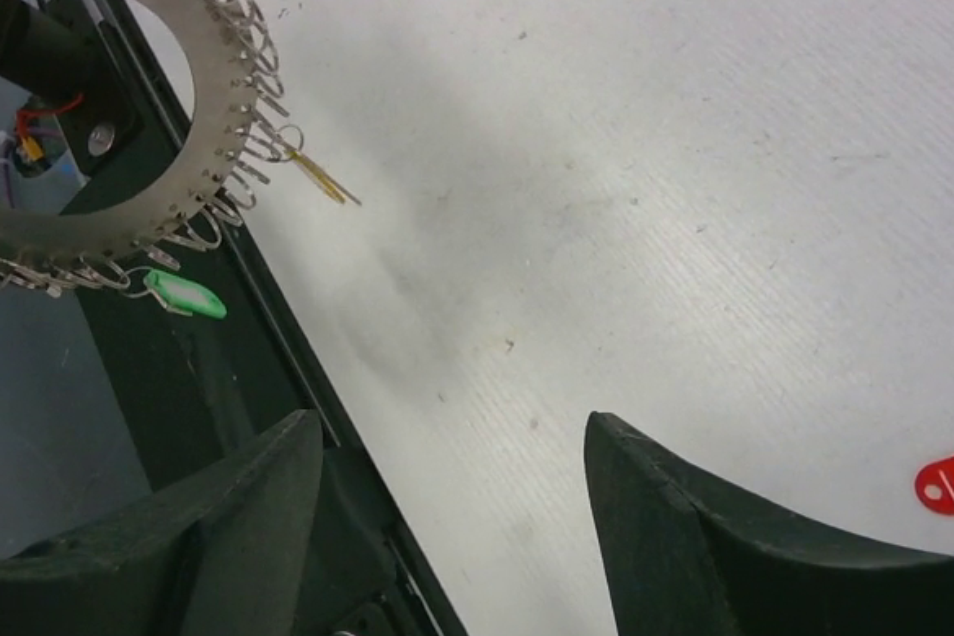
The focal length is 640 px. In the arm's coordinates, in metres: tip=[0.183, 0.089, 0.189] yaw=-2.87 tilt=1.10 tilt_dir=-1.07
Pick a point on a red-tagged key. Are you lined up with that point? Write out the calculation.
Red-tagged key: pixel (949, 485)
Going straight down, the gripper lands at: (607, 449)
Gap right in the image ≈ 0.142 m
Gap up in the image ≈ -0.016 m
Image right, in the arm's axes = (cos(yaw), sin(yaw)) = (cos(-2.87), sin(-2.87)) = (-0.963, -0.268)
Image up, in the arm's axes = (-sin(yaw), cos(yaw)) = (0.268, -0.963)
Move = gap right × image right + gap up × image up = 0.142 × (-0.963, -0.268) + (-0.016) × (0.268, -0.963) = (-0.141, -0.023) m
Target = tip + move = (0.183, 0.089) + (-0.141, -0.023) = (0.042, 0.066) m
Length of the move = √((-0.141)² + (-0.023)²) = 0.143 m
Lined up (within 0.02 m)? 0.143 ≥ 0.02, so no
